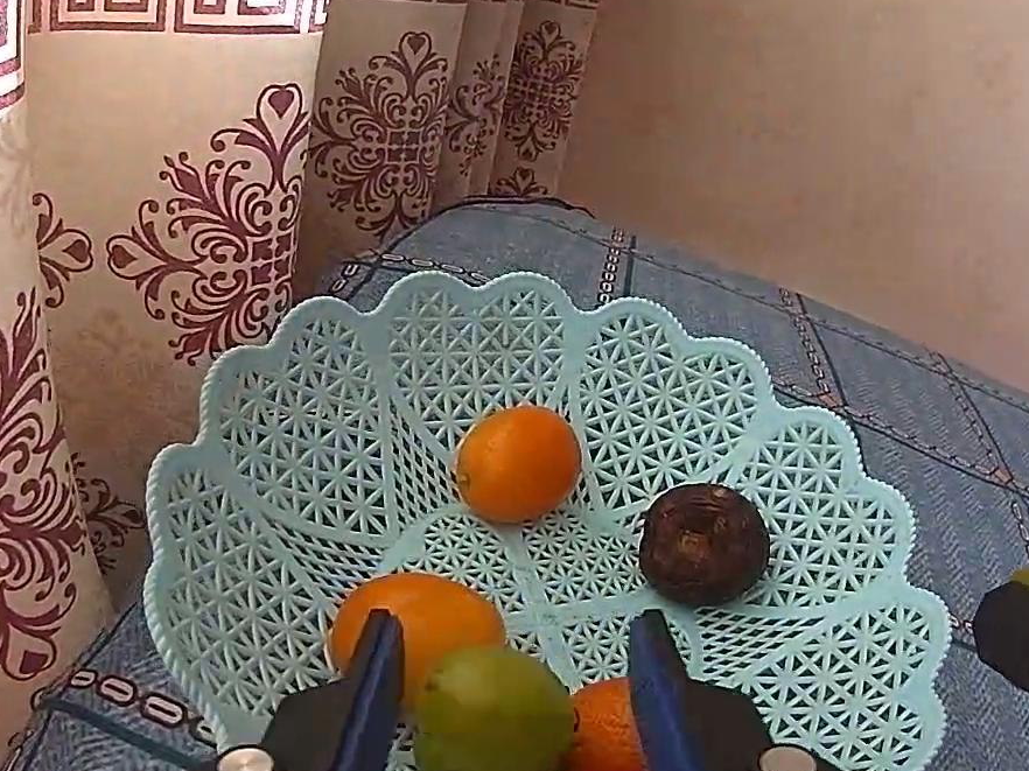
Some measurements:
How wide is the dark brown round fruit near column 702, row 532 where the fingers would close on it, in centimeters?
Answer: Roughly 4.1 cm
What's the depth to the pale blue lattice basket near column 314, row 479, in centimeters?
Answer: Roughly 21.2 cm
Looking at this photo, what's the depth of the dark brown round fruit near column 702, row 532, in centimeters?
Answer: Roughly 21.6 cm
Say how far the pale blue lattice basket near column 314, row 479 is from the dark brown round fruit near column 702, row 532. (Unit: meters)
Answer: Roughly 0.120 m
